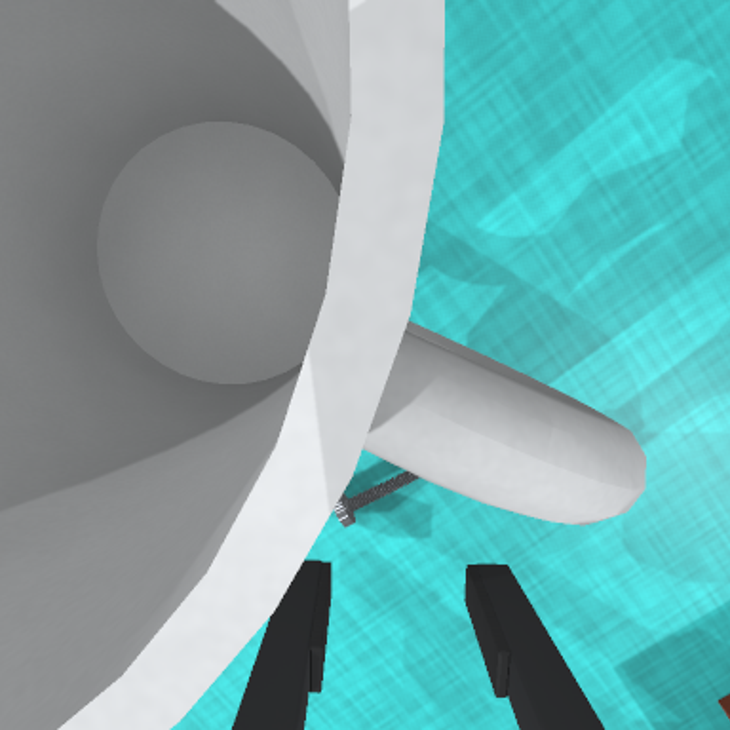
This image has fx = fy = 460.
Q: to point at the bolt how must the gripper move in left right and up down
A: 0.7 centimetres to the left, 1.7 centimetres up
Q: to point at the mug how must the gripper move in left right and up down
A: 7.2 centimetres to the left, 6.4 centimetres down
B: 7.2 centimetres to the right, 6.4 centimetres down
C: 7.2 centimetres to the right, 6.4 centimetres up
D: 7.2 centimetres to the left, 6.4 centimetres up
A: D
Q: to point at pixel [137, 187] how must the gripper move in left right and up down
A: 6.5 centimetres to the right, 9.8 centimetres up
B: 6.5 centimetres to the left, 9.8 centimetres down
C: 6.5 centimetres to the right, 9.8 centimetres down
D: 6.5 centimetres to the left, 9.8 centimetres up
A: D
